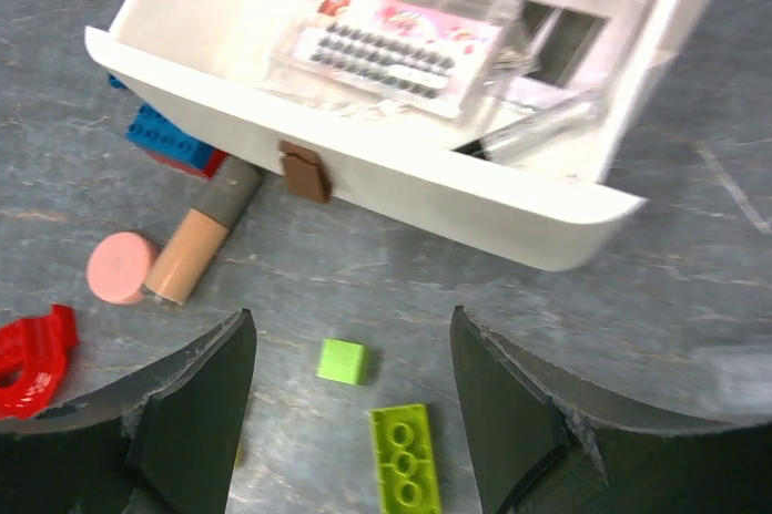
Hooking the drawer near <534, 211> and towing it rightward across the picture would take it which way, away from the centre or toward the centre?

Away from the centre.

Splitting the photo into two halves along a vertical line through the gripper, is the pink disc near <125, 254> missing from the left or right part?

Right.

If this image were split down the middle into two tiles, which tile would hold the pink disc near <125, 254>, right or left?

Left.

